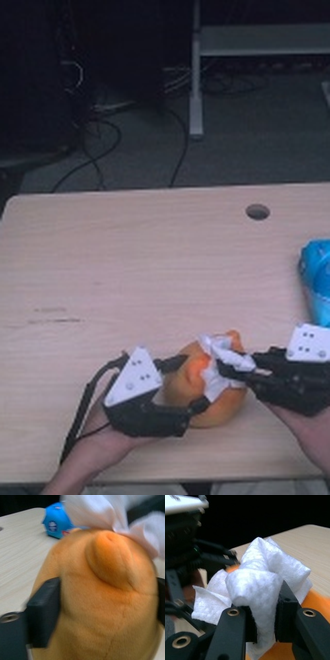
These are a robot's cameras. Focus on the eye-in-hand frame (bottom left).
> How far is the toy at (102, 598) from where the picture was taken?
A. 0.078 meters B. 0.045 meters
A.
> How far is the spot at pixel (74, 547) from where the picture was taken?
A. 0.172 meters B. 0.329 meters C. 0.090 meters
C.
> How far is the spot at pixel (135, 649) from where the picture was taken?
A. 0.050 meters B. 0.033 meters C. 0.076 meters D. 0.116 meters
C.
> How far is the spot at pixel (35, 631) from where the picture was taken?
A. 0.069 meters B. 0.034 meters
A.
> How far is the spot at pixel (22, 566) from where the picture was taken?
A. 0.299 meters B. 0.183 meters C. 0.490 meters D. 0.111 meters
A.
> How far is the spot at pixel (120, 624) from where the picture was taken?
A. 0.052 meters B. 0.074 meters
B.
